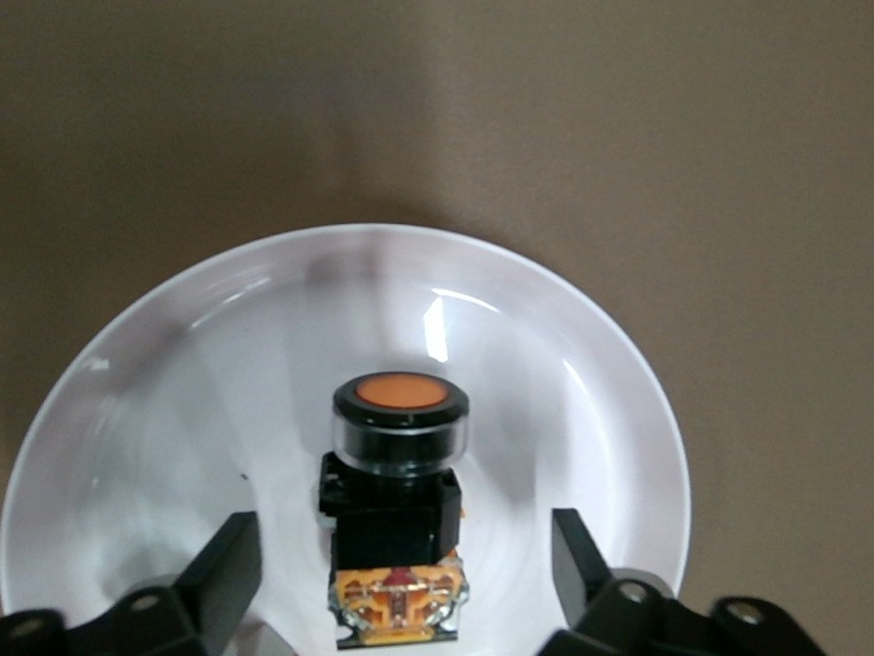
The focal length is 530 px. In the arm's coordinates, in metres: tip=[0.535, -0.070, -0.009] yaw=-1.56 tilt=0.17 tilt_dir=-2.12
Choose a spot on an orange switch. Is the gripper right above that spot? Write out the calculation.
Orange switch: pixel (398, 513)
Where the gripper would land: (405, 522)
Error right in the picture ~ -0.004 m
Error up in the picture ~ 0.022 m
Picture right, in the arm's axes = (cos(yaw), sin(yaw)) = (cos(-1.56), sin(-1.56)) = (0.011, -1.000)
Picture up, in the arm's axes = (-sin(yaw), cos(yaw)) = (1.000, 0.011)
Move = error right * picture right + error up * picture up = -0.004 * (0.011, -1.000) + 0.022 * (1.000, 0.011) = (0.022, 0.004) m
Target = tip + move = (0.535, -0.070) + (0.022, 0.004) = (0.557, -0.066) m
Length of the move = sqrt(0.022**2 + 0.004**2) = 0.022 m
Lined up (within 0.02 m)? 0.022 >= 0.02, so no
